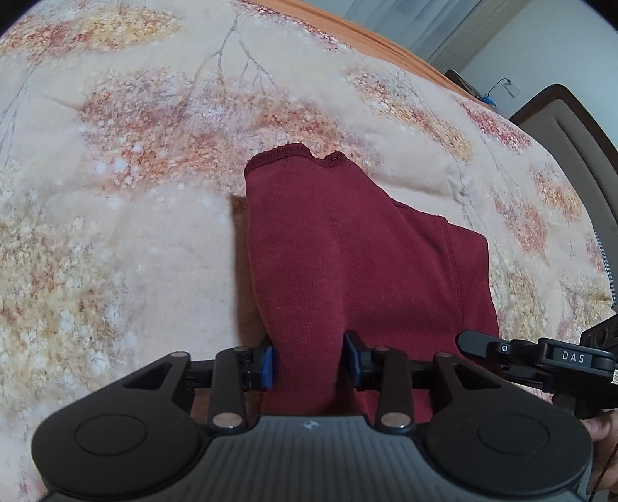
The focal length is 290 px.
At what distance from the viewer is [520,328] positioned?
0.977 ft

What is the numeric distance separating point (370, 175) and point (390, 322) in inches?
7.36

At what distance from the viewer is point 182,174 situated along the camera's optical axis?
19.0 cm

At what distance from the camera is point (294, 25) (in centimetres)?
31.2

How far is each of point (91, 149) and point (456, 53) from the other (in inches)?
113.19

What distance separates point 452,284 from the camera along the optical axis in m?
0.204

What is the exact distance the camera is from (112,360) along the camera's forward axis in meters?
0.123

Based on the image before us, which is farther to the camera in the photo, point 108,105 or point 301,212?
point 108,105

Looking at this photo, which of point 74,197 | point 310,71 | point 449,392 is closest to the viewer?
point 449,392

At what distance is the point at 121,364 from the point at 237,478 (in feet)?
0.404

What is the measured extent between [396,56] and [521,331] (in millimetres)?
1117

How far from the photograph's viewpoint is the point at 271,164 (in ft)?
0.563

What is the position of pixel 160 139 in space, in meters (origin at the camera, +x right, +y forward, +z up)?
(-0.122, 0.192, 0.103)

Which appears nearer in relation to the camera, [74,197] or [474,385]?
[474,385]

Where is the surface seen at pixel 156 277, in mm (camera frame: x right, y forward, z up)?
(-92, 152, -6)

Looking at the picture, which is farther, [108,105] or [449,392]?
[108,105]

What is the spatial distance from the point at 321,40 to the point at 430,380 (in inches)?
17.78

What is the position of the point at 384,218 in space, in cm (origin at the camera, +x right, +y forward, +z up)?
(5.2, 19.6, 3.4)

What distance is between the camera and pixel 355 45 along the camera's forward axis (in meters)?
0.755

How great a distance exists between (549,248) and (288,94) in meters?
0.655

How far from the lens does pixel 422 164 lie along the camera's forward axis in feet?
1.074

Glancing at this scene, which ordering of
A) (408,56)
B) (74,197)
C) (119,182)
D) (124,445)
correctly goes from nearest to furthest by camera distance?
(124,445)
(74,197)
(119,182)
(408,56)

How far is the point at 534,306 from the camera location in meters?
0.335
